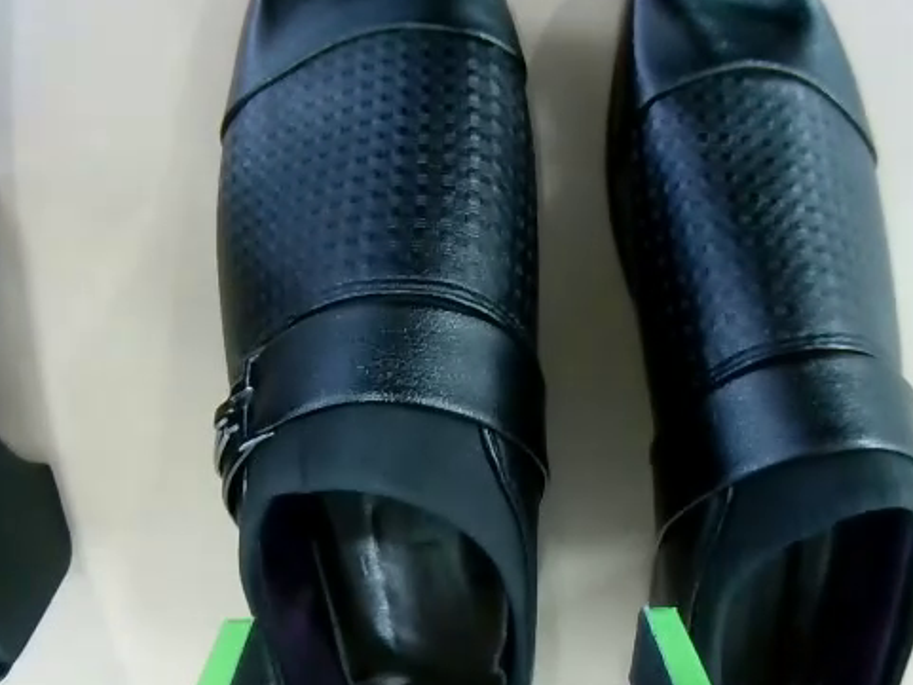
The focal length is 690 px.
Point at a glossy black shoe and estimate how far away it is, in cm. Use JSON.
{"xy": [384, 437], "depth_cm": 12.6}
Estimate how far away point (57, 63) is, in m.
0.190
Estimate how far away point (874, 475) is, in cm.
12.1
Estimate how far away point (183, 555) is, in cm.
24.4
